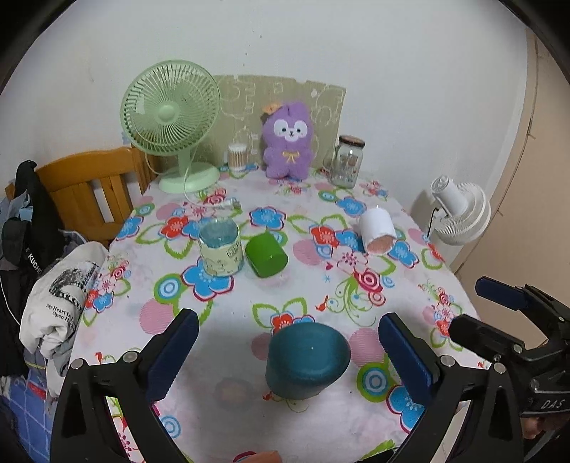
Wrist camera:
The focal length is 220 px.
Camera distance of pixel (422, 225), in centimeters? roughly 96.7 cm
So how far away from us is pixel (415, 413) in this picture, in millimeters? roughly 187 mm
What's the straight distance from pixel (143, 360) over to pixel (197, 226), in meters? roughly 0.375 m
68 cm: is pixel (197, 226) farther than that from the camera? nope
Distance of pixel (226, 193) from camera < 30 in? yep
